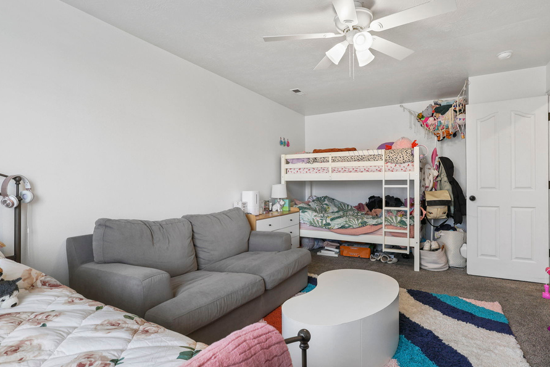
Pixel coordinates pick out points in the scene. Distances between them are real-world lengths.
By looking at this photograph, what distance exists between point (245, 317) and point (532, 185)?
10.9ft

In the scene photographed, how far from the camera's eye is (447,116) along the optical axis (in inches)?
161

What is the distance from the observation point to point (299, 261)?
2.90m

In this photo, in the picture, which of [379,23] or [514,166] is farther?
[514,166]

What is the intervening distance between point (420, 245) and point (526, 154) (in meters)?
1.71

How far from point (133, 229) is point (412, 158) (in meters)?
3.33

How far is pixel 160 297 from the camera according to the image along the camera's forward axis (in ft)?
6.05

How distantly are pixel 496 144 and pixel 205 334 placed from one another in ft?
11.9

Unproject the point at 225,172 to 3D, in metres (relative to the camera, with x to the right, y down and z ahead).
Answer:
(-0.60, -0.14, 3.73)

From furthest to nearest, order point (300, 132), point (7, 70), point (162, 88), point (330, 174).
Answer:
point (300, 132), point (330, 174), point (162, 88), point (7, 70)

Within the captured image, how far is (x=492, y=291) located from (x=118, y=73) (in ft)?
13.3

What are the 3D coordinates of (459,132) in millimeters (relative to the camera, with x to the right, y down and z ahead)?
(2698, -738, 4409)

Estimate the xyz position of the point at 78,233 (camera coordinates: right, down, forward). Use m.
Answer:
(-1.45, 0.37, 2.26)

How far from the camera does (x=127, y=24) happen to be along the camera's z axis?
2.48 meters

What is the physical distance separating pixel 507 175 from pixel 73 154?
13.9ft

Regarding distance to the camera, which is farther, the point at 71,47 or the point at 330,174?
the point at 330,174

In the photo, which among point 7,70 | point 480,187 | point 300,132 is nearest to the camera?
point 7,70

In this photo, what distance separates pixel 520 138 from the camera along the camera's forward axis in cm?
333

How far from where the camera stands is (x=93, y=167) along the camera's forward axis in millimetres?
2365

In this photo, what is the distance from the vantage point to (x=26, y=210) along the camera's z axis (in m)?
2.00

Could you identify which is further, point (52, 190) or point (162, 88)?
point (162, 88)

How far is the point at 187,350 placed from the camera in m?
1.02

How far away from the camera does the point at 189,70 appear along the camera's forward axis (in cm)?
320
